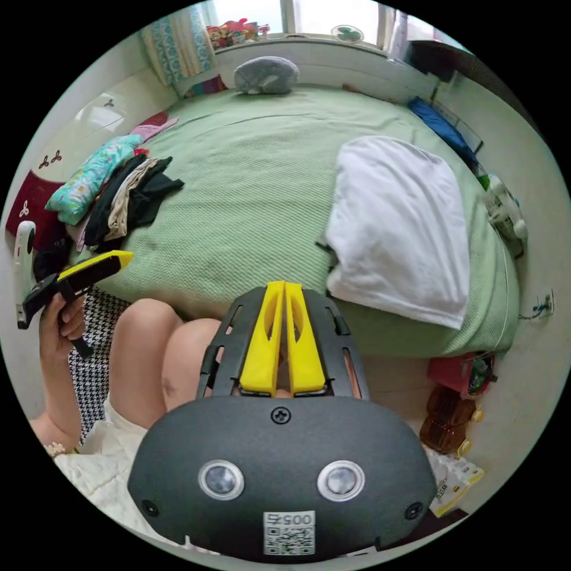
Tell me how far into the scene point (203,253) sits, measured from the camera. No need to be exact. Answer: 34 cm.
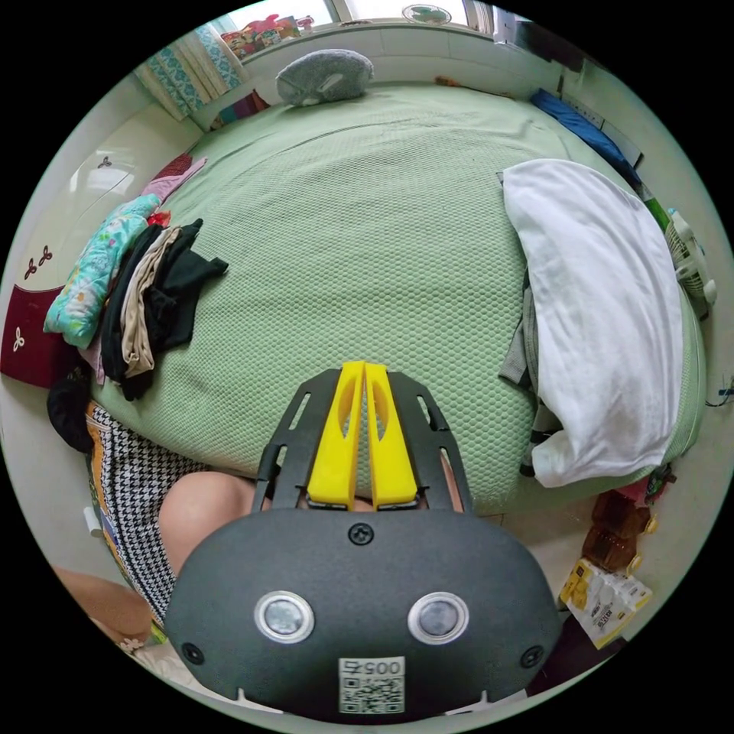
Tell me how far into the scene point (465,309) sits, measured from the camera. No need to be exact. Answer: 22 cm.
